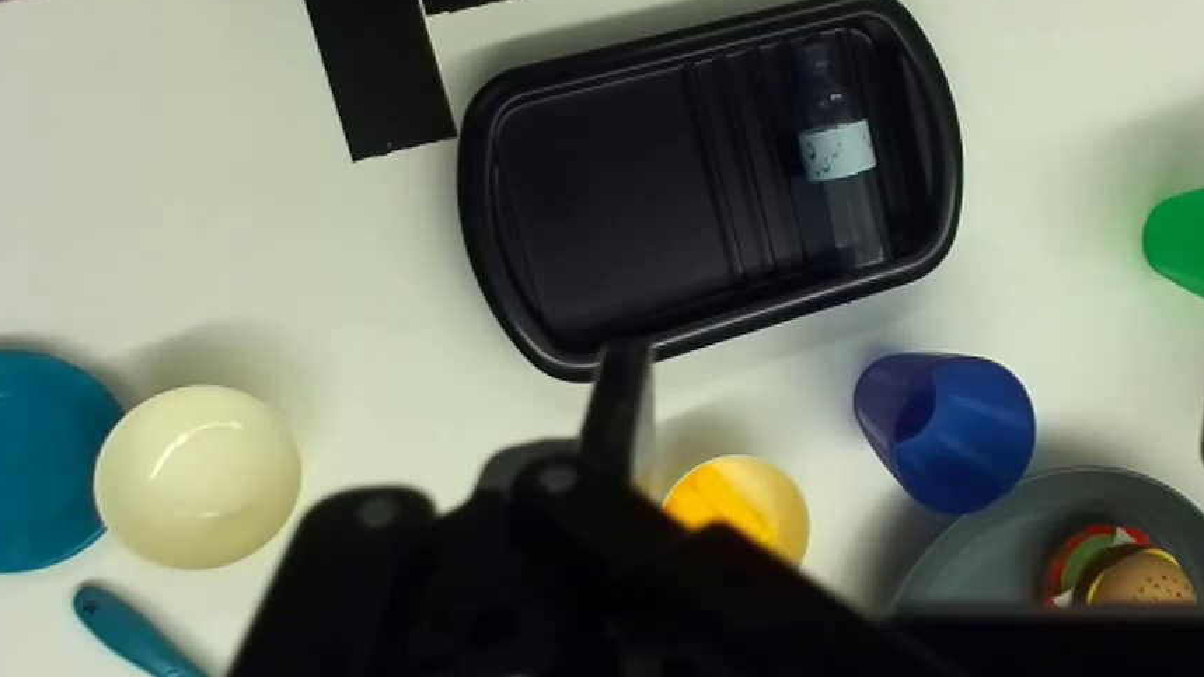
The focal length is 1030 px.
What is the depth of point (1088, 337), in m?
0.605
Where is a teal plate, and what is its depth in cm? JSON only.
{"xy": [2, 466], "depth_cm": 45.4}
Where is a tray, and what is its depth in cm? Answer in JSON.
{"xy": [613, 205], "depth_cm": 51.9}
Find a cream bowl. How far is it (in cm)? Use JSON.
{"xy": [198, 481], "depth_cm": 46.9}
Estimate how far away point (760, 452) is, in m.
0.556
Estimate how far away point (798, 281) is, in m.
0.538
